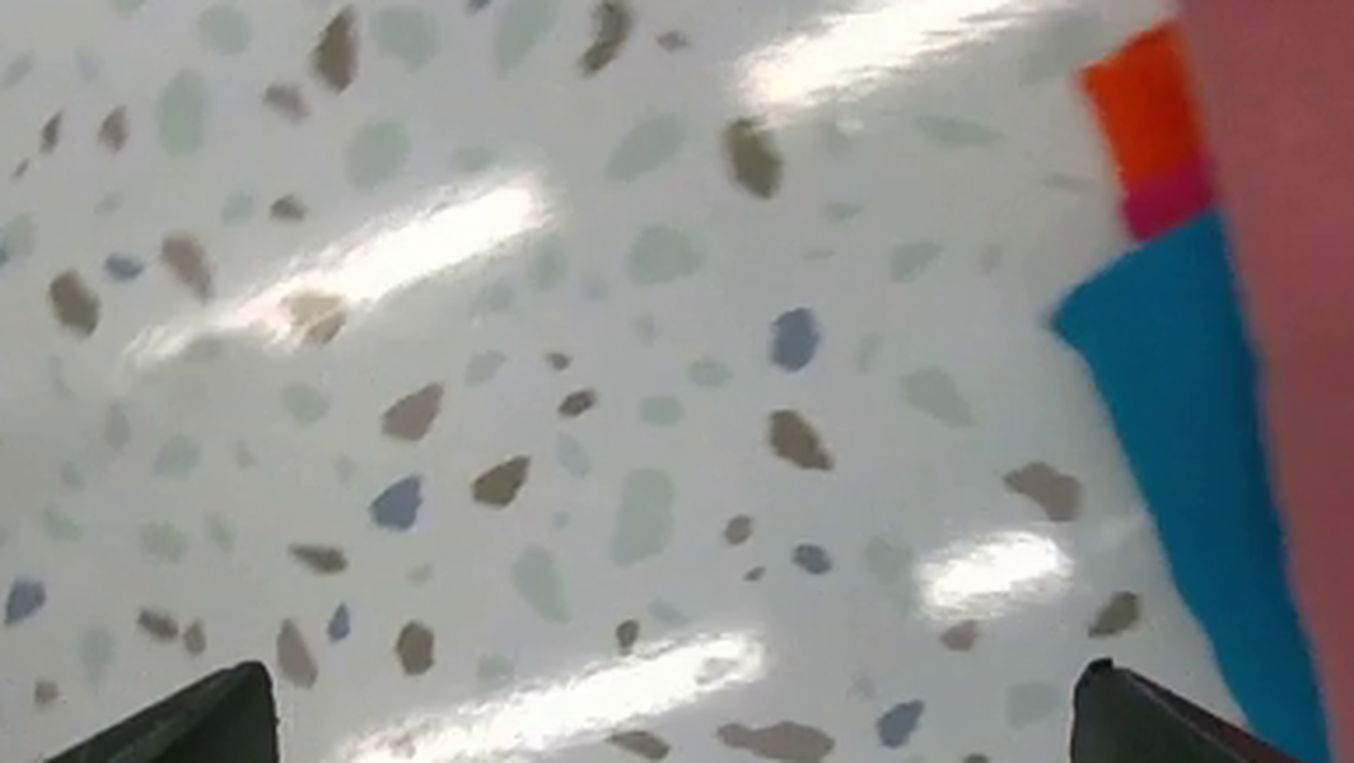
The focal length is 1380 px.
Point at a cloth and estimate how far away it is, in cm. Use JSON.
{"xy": [1180, 376], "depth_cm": 27.1}
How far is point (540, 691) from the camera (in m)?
0.388
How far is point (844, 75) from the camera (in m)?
0.327
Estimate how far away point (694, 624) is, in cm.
37.1
